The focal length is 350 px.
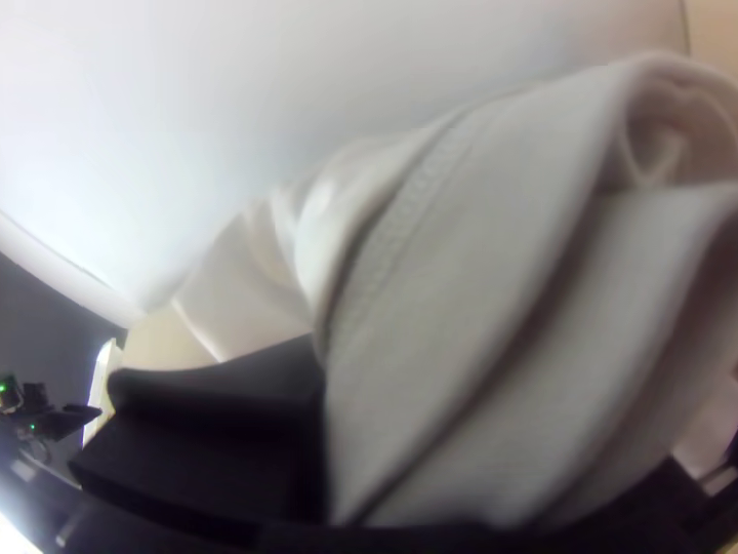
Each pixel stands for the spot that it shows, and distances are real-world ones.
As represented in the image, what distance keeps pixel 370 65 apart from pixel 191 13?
27.4 cm

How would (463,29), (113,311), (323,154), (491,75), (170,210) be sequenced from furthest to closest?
(113,311) → (170,210) → (323,154) → (491,75) → (463,29)

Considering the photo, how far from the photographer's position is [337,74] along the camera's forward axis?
0.437 metres

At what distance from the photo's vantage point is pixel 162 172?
2.001 feet

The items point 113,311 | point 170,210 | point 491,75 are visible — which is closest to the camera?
point 491,75

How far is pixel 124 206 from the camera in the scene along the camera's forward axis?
70.8 centimetres

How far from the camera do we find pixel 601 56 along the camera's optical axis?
0.368 m

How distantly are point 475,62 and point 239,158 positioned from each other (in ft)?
1.401

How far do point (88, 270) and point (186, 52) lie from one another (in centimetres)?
108.1

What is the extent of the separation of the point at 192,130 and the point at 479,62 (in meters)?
0.482

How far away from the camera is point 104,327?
1.538m

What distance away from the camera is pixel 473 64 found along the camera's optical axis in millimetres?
414

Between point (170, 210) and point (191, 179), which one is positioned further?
point (170, 210)

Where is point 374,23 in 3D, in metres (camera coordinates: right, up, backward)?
(0.005, 0.324, -0.368)

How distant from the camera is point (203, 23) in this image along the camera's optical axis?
0.352 m

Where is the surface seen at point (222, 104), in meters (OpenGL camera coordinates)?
(-0.236, 0.267, -0.475)

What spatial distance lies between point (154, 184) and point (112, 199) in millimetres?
181

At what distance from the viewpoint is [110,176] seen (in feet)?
2.035

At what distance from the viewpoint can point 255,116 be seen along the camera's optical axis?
0.499 meters

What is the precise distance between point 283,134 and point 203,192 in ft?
0.801

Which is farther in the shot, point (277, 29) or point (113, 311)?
point (113, 311)

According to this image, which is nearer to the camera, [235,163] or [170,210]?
[235,163]

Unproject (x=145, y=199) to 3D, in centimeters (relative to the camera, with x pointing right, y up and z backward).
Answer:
(-52.0, 16.3, -68.1)
